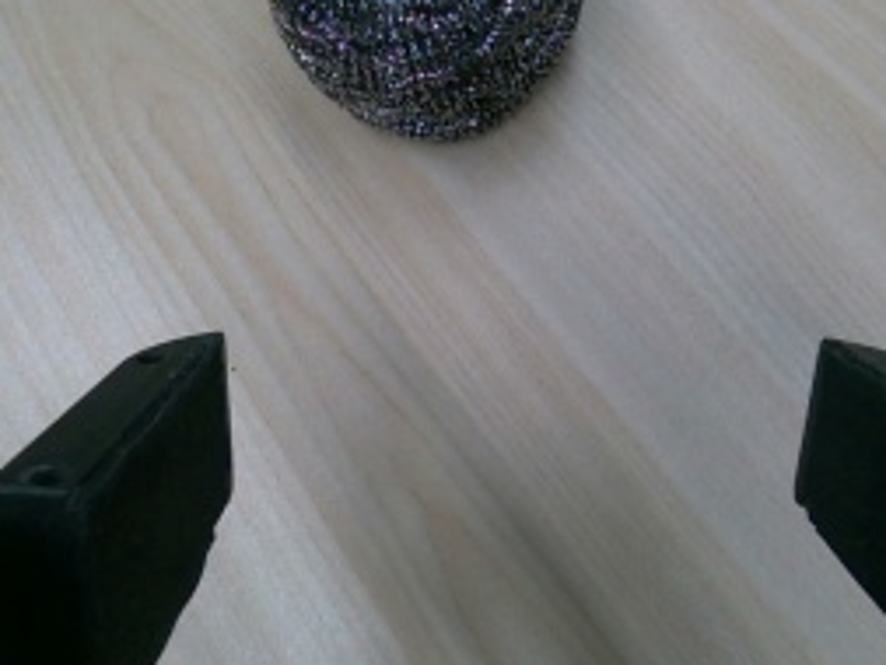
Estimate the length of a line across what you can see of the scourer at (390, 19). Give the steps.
Physical size ≈ 5.6 cm
Edge pixels: (274, 19), (576, 19)
Apparent size = 576 − 274 = 302 px
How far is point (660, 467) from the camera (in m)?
0.143
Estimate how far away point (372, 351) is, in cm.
15.1
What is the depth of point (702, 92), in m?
0.160
